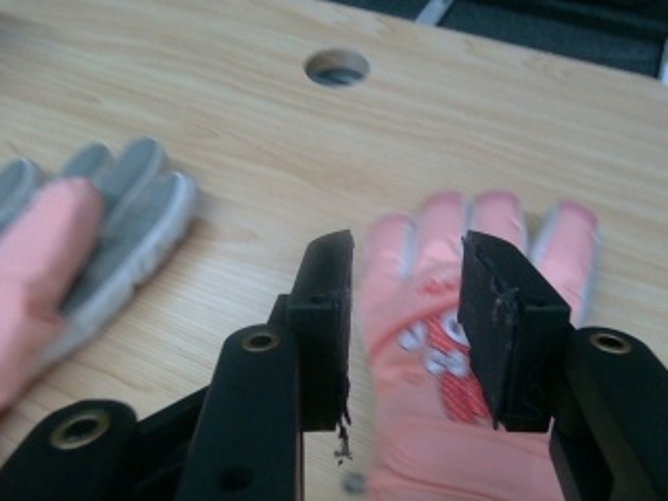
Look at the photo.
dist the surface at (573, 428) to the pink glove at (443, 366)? 11.0 cm
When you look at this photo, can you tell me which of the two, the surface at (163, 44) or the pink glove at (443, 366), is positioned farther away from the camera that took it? The surface at (163, 44)
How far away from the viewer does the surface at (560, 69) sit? 33.7 cm
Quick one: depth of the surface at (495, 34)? 139.1 cm
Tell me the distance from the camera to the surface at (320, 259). 9.2 cm
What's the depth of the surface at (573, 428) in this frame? 6.7 cm
